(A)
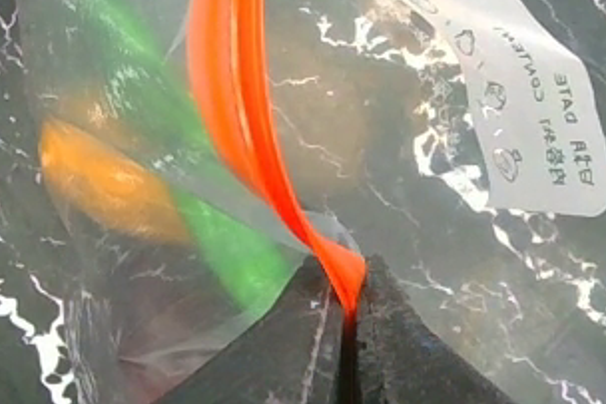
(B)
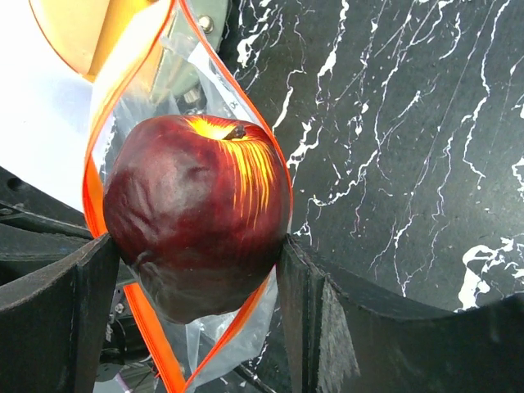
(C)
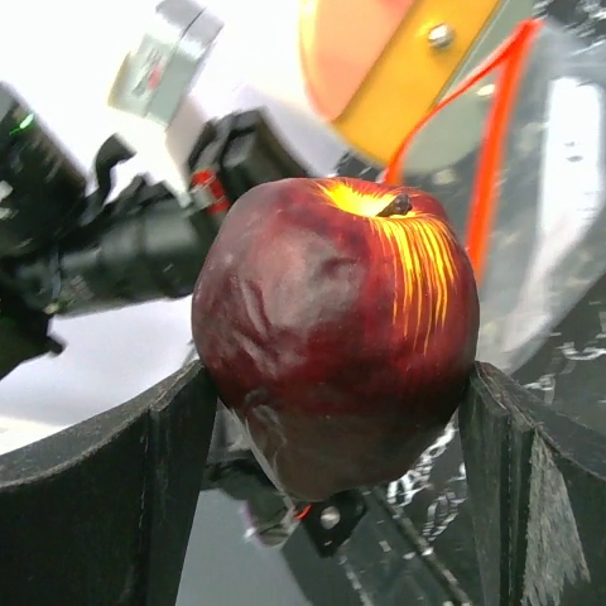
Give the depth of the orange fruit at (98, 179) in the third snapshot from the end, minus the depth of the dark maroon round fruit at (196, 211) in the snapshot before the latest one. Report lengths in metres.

0.247m

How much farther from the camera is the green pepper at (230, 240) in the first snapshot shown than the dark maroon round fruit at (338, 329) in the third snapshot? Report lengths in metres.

0.230m

